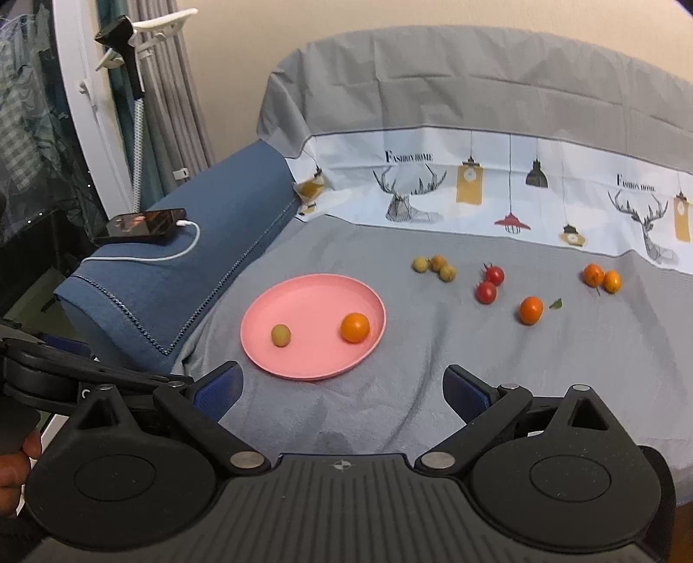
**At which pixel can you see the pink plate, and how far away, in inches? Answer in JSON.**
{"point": [264, 364], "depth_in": 15.8}

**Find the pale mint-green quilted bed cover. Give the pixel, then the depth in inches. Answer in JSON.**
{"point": null, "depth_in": null}

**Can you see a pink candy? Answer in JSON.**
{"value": false}

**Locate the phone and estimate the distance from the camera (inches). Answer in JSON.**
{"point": [141, 225], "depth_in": 16.6}

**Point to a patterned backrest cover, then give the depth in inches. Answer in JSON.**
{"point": [498, 191], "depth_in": 26.5}

